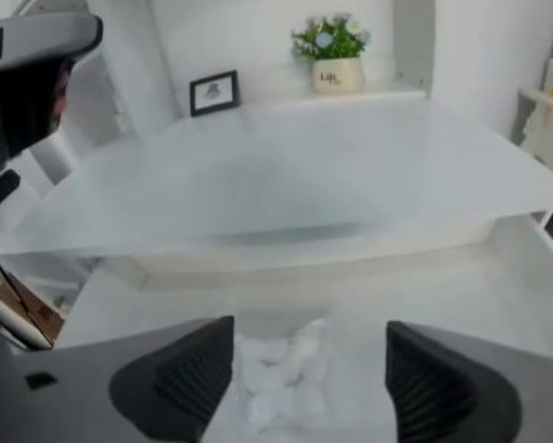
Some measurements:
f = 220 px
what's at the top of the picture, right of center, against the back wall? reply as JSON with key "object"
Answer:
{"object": "potted flowers"}
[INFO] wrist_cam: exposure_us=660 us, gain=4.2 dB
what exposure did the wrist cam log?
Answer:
660 us
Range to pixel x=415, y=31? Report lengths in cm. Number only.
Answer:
35.1
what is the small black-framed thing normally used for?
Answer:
It's used to display a picture or photo.
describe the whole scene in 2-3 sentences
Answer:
Two dark gripper fingers point into an open white drawer holding a clear plastic bag of whitish items. Above the drawer is a pale, smooth tabletop with a small black-framed picture and a pot of flowers at the back. Part of another dark gripper or robot arm shows at the top left.
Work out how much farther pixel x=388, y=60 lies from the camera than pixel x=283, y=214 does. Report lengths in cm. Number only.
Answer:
31.3
